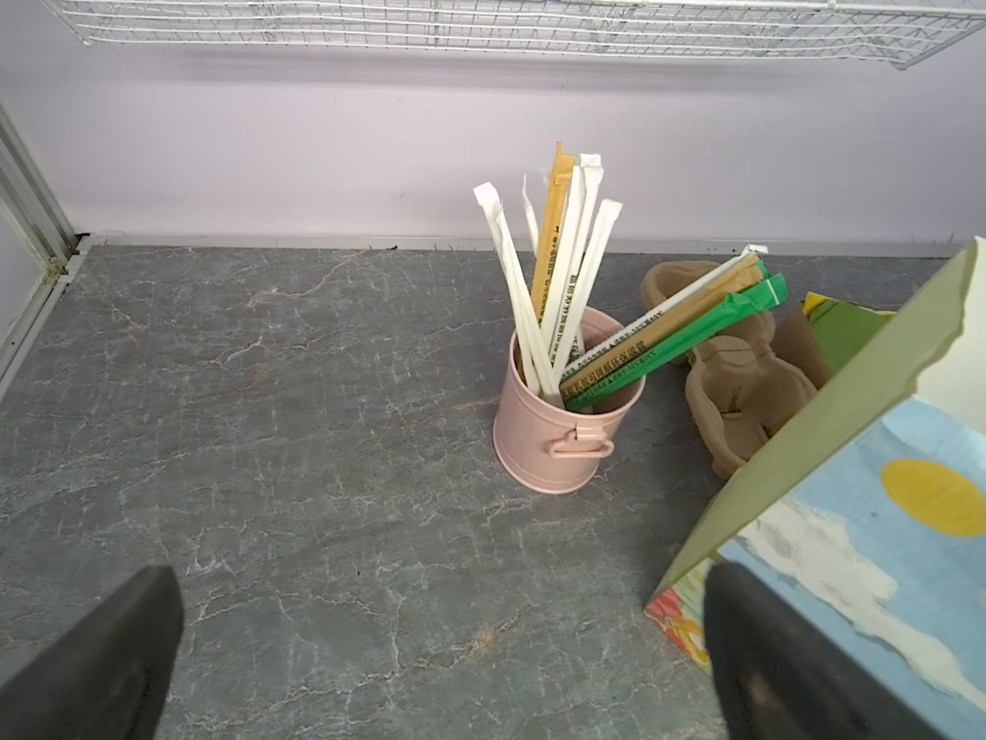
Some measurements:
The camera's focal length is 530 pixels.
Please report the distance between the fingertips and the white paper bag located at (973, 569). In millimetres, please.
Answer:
217 millimetres.
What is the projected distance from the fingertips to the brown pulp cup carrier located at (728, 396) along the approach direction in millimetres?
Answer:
311 millimetres.
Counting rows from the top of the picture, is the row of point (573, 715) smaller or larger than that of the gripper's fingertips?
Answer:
Larger.
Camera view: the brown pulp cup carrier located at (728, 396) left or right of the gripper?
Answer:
Right.
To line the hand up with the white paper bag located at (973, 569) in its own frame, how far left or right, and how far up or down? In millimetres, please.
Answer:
193 millimetres right, 76 millimetres down.
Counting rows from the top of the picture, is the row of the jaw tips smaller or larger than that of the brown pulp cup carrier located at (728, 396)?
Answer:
Larger.
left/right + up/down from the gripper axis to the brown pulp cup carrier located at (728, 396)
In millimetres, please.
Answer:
263 millimetres right, 189 millimetres down.
